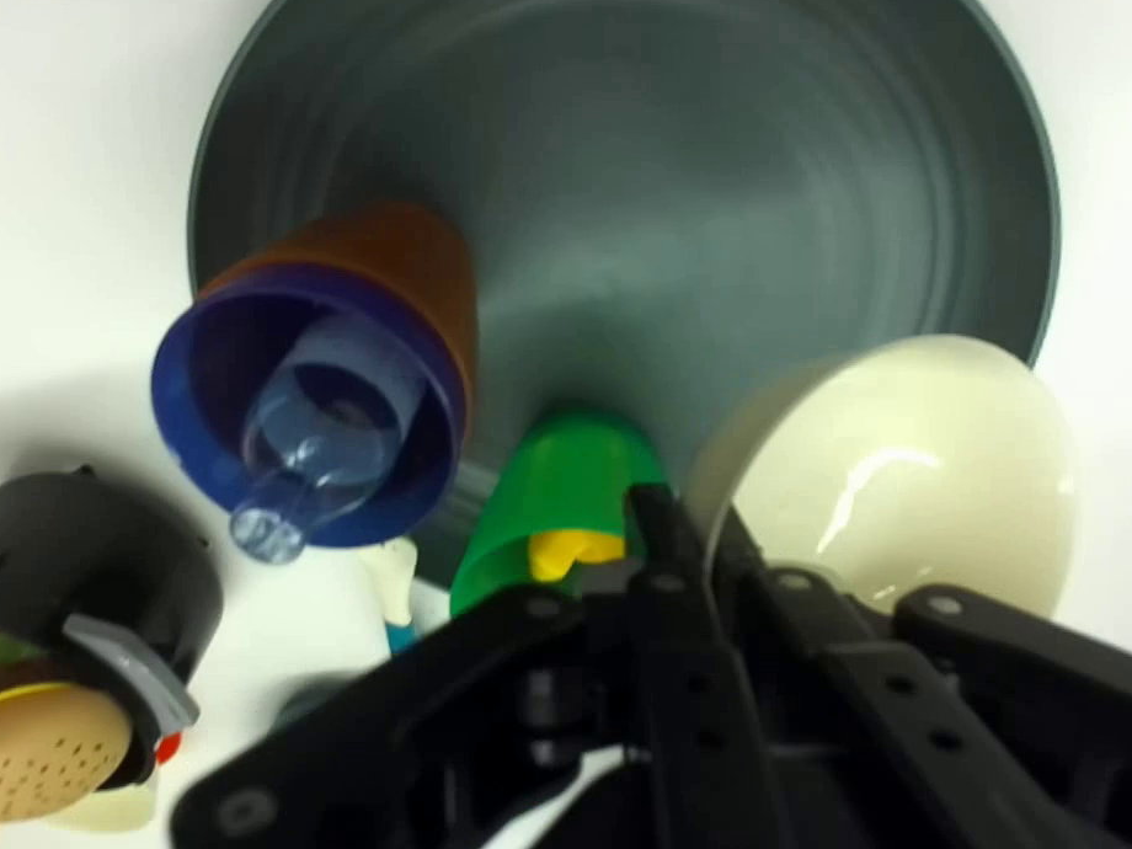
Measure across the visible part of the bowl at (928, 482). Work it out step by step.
Real size ≈ 7.0 cm
Edge pixels: (701, 467), (1076, 478)
Apparent size = sqrt((1076 - 701)^2 + (478 - 467)^2) = 375 px
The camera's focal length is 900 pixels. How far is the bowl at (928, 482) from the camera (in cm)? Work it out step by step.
Distance from the camera = focal length * real size / apparent size = 900 * 7.0 / 375 = 16.8 cm
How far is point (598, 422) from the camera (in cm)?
30.8
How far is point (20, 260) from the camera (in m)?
0.32
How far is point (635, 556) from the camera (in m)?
0.15
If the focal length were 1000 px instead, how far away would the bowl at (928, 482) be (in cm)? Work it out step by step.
Distance from the camera = focal length * real size / apparent size = 1000 * 7.0 / 375 = 18.7 cm
